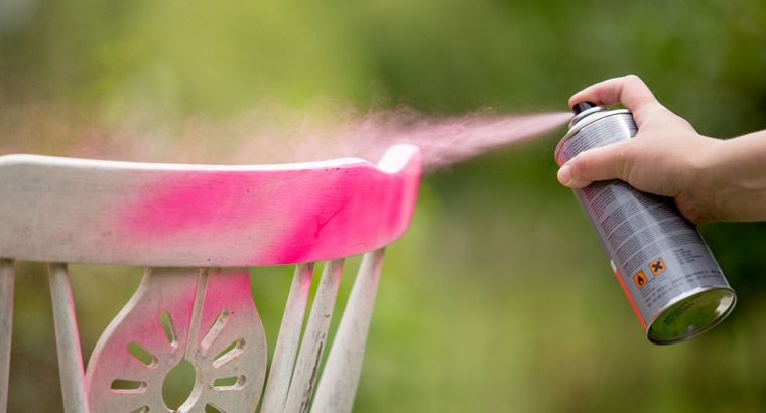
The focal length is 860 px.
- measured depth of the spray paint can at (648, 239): 58.3 centimeters
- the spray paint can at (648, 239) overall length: 17.7 centimeters
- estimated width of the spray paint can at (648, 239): 5.9 centimeters
